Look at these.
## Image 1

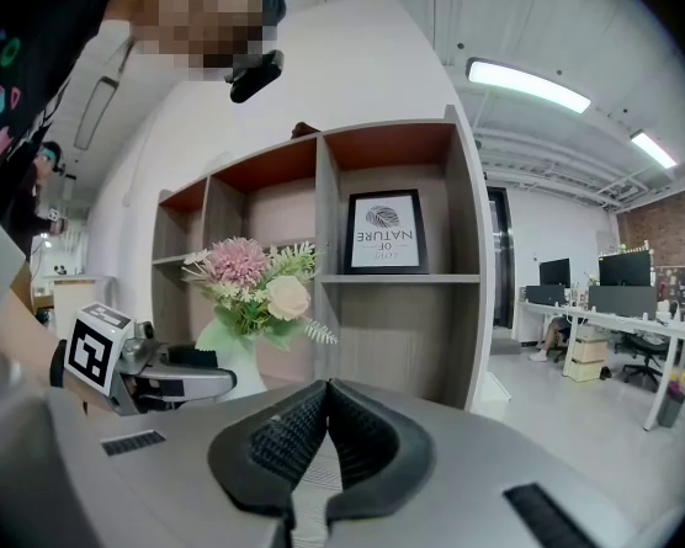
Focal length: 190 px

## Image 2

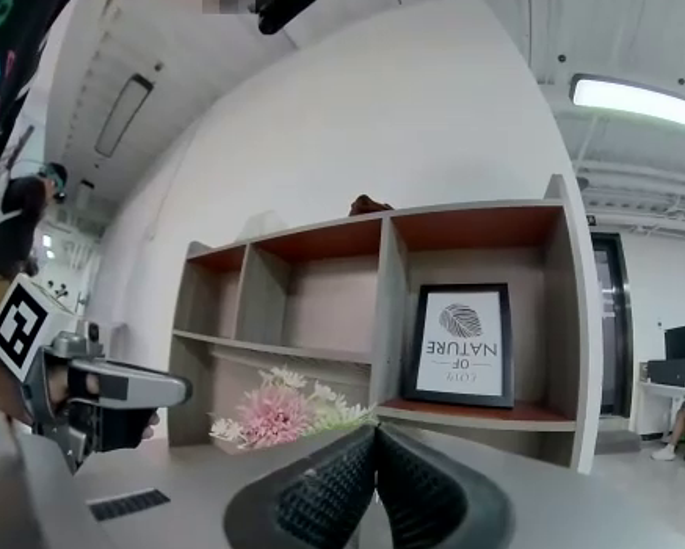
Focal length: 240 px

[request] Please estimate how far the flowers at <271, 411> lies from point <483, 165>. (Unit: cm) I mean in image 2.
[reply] Looks like 56.7 centimeters.
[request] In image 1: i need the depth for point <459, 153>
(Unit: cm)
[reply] I'd say 27.9 centimeters.
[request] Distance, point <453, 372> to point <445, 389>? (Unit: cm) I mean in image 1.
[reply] approx 6.9 centimeters
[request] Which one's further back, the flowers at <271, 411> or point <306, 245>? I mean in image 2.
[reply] Point <306, 245> is further away.
